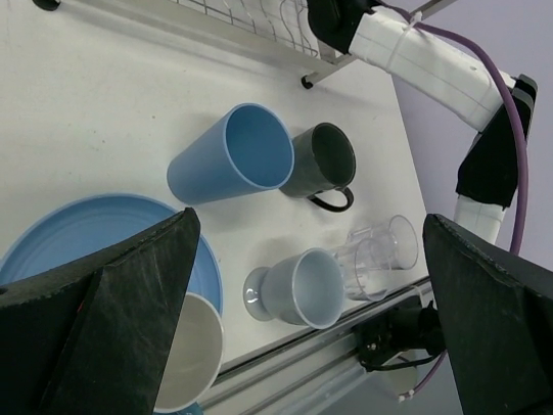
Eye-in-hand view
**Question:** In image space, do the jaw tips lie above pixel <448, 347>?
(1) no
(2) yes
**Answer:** (2)

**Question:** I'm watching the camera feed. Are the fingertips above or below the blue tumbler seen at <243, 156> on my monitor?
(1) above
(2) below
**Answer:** (2)

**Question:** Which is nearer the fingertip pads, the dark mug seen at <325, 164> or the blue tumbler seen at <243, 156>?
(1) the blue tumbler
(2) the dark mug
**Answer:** (1)

